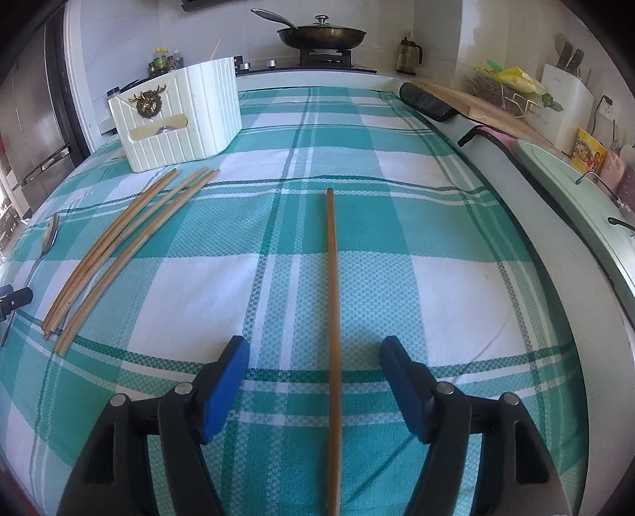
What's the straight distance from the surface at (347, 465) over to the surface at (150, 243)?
around 8.0 inches
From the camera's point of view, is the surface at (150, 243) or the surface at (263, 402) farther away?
the surface at (150, 243)
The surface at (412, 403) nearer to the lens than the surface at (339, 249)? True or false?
true
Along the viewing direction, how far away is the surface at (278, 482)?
around 3.0 inches
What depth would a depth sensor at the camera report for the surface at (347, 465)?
around 3.2 inches
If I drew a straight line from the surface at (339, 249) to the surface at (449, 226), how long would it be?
around 3.8 inches
